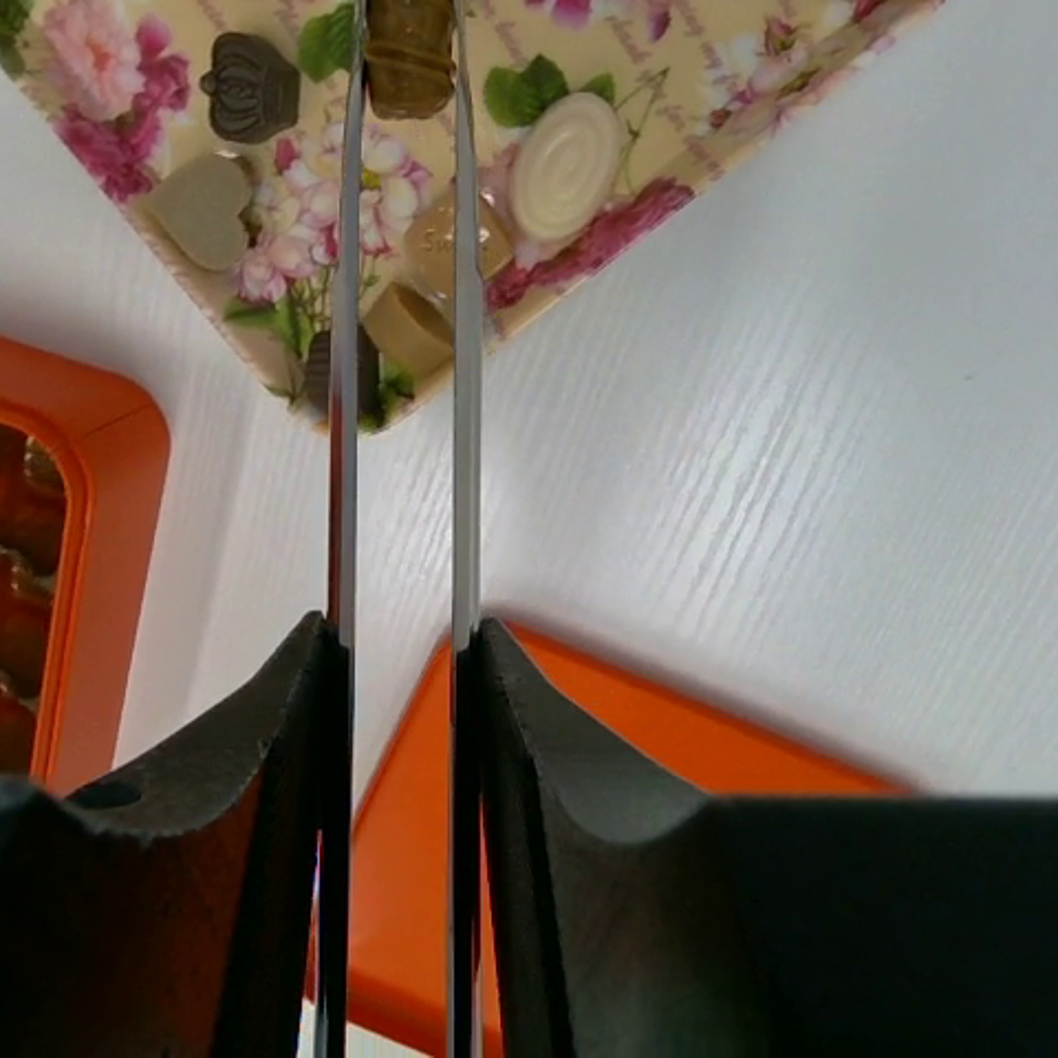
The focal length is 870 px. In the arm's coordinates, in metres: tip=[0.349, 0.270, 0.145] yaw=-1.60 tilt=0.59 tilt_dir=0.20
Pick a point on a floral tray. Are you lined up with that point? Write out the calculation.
Floral tray: pixel (704, 78)
Spot straight below the gripper: (470, 472)
Gap right in the picture ≈ 0.058 m
Gap up in the picture ≈ 0.108 m
Picture right, in the arm's axes = (cos(yaw), sin(yaw)) = (cos(-1.60), sin(-1.60)) = (-0.029, -1.000)
Picture up, in the arm's axes = (-sin(yaw), cos(yaw)) = (1.000, -0.029)
Move = gap right · picture right + gap up · picture up = 0.058 · (-0.029, -1.000) + 0.108 · (1.000, -0.029) = (0.106, -0.061) m
New position = tip + move = (0.349, 0.270) + (0.106, -0.061) = (0.455, 0.209) m
Distance to move = √(0.106² + (-0.061)²) = 0.122 m
Lined up (within 0.02 m)? 0.122 ≥ 0.02, so no
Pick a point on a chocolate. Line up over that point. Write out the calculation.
Chocolate: pixel (252, 82)
Spot straight below the gripper: (470, 472)
Gap right in the picture ≈ -0.056 m
Gap up in the picture ≈ 0.104 m
Picture right, in the arm's axes = (cos(yaw), sin(yaw)) = (cos(-1.60), sin(-1.60)) = (-0.029, -1.000)
Picture up, in the arm's axes = (-sin(yaw), cos(yaw)) = (1.000, -0.029)
Move = gap right · picture right + gap up · picture up = -0.056 · (-0.029, -1.000) + 0.104 · (1.000, -0.029) = (0.106, 0.053) m
New position = tip + move = (0.349, 0.270) + (0.106, 0.053) = (0.455, 0.323) m
Distance to move = √(0.106² + 0.053²) = 0.119 m
Lined up already (within 0.02 m)? 0.119 ≥ 0.02, so no
